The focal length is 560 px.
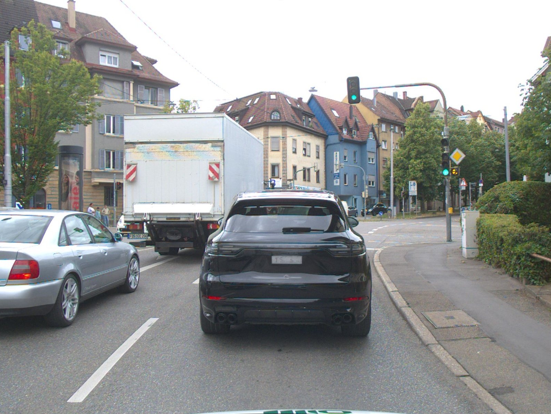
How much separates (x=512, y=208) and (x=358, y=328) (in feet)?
35.2

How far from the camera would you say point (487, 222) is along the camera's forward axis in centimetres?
1139

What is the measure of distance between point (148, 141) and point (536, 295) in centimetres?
925

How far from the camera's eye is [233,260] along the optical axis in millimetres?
5992

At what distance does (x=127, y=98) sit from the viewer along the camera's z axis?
180 ft

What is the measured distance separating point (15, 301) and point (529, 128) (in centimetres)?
1578

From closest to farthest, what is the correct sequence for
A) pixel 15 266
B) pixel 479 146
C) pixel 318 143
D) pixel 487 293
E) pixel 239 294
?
pixel 239 294 → pixel 15 266 → pixel 487 293 → pixel 479 146 → pixel 318 143

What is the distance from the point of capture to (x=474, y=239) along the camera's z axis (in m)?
12.9

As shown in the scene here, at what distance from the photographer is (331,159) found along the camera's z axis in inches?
3095

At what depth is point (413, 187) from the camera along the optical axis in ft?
209

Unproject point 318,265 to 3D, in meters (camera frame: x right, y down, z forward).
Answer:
(0.44, 0.57, 5.69)

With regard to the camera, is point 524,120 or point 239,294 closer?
point 239,294

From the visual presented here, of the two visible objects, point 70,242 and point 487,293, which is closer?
point 70,242

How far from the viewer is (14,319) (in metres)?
7.14

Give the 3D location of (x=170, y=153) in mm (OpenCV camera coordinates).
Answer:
(-2545, -1232, 13506)

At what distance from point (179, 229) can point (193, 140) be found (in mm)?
2103

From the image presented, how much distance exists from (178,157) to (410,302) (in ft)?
23.8

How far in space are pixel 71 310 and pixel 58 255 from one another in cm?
69

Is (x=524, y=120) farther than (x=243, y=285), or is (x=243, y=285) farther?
(x=524, y=120)

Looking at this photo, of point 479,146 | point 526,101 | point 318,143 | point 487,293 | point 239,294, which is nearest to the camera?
point 239,294

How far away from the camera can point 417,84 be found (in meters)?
20.8

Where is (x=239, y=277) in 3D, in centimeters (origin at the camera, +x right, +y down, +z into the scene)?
(-37, 69, 577)

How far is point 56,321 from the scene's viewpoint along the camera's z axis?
6.62 m
